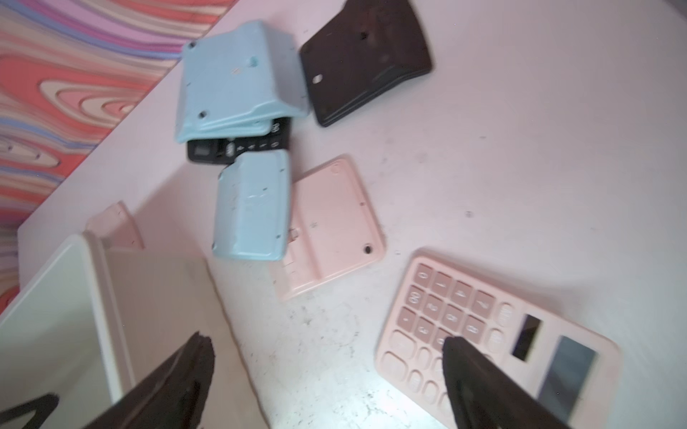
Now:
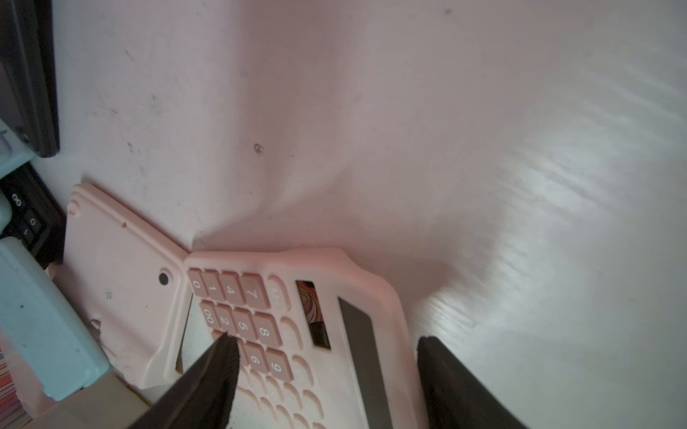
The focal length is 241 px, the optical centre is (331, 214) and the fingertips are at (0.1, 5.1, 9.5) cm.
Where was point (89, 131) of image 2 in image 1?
[364, 136]
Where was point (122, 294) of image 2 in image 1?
[324, 232]
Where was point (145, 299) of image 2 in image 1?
[340, 248]
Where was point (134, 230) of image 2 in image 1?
[366, 210]
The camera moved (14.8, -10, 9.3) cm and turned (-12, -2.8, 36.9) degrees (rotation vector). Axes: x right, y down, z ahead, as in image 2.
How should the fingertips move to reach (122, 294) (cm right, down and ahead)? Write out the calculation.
Same point in image 1: (324, 232)
Lens distortion: small
Without the rotation = (324, 232) rotated by (12, 2.8, -36.9) degrees = (331, 182)
Parallax in x = 331 − 122 = 209 px
Pixels from centre = 331 − 331 = 0 px
Depth = (focal length × move right − pixels from centre × move ahead) / parallax = (241 × 14.8 − 0 × 9.3) / 209 = (3566.8 − 0) / 209 = 3566.8 / 209 = 17.1 cm
Right of the camera ≈ -14.9 cm
Down from the camera ≈ 5.3 cm
From the fingertips = (right, down, depth) − fingertips = (-14.9, 5.3, 17.1) − (0.1, 5.1, 9.5) = (-15.0, 0.2, 7.6) cm
Between the fingers? no
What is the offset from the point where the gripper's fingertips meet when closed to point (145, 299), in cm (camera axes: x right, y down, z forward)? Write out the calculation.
Same point in image 1: (340, 248)
Lens distortion: small
Without the rotation = (340, 248) rotated by (12, 2.8, -36.9) degrees = (354, 185)
Parallax in x = 354 − 145 = 209 px
Pixels from centre = 354 − 331 = 23 px
Depth = (focal length × move right − pixels from centre × move ahead) / parallax = (241 × 14.8 − 23 × 9.3) / 209 = (3566.8 − 213.9) / 209 = 3352.9 / 209 = 16.0 cm
Right of the camera ≈ -12.4 cm
Down from the camera ≈ 5.4 cm
From the fingertips = (right, down, depth) − fingertips = (-12.4, 5.4, 16.0) − (0.1, 5.1, 9.5) = (-12.5, 0.3, 6.5) cm
Between the fingers? no
